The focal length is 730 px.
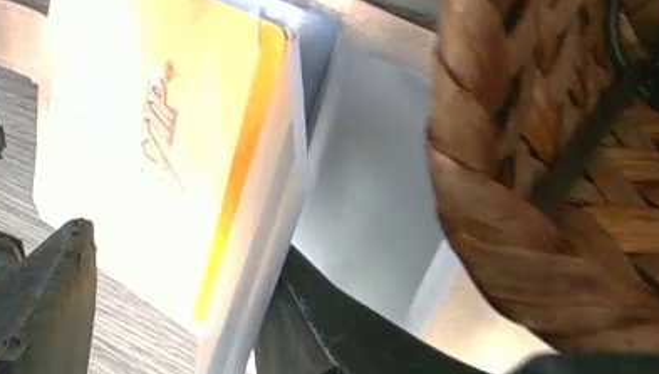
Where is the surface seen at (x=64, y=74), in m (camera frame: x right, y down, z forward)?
(-0.073, -0.031, 0.191)

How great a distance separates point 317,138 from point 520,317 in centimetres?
10.2

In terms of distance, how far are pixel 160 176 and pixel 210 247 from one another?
0.072 ft

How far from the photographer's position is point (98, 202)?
19.8cm

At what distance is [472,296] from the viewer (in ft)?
0.524

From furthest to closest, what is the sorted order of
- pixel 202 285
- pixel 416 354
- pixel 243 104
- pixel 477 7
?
pixel 202 285 → pixel 243 104 → pixel 416 354 → pixel 477 7

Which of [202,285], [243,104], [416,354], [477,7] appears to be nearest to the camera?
[477,7]

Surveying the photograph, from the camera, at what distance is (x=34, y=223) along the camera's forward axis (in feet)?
0.758

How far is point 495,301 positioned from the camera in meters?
0.067

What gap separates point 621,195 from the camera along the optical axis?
8.9 cm

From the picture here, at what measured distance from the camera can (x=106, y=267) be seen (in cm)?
20.5

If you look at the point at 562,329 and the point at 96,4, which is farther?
the point at 96,4

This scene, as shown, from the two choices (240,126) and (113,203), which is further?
(113,203)

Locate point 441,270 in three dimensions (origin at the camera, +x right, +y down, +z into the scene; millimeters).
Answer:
(23, 18, 161)

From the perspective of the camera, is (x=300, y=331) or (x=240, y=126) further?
(x=240, y=126)

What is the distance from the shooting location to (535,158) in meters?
0.082

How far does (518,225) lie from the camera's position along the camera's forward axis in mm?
66

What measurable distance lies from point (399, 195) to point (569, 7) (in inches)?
3.06

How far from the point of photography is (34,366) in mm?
85

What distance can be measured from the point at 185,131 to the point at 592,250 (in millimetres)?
114

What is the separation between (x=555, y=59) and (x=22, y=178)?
189 millimetres

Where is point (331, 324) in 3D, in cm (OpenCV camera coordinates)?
(0.0, 1.7, 9.5)

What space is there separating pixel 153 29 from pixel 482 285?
0.406ft
